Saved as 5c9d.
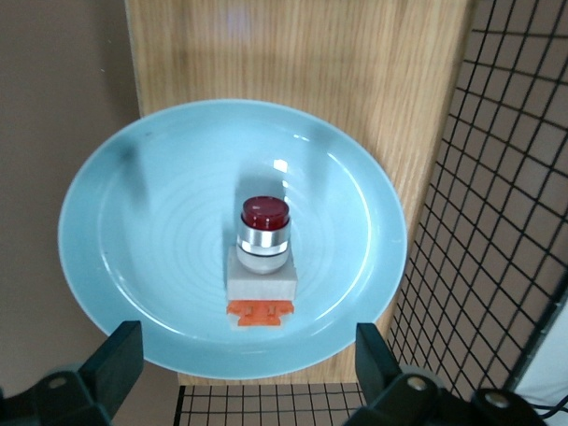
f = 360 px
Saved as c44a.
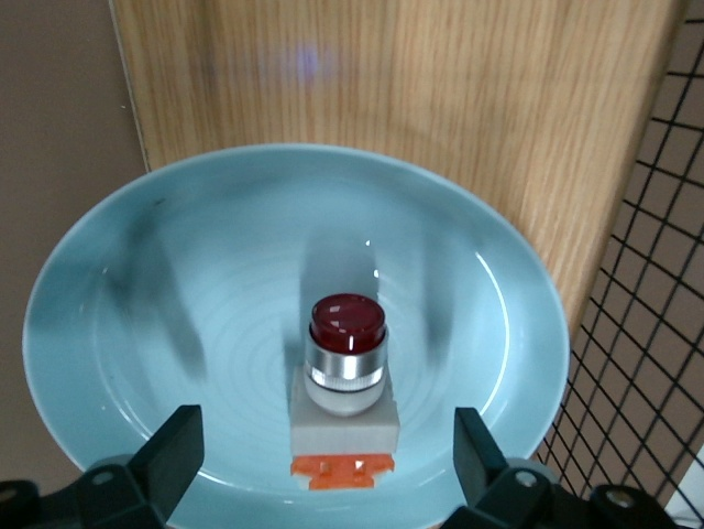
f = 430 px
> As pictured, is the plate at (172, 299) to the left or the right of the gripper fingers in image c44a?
left
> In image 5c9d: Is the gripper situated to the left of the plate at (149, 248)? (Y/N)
N.
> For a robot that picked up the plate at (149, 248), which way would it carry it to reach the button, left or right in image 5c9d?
right
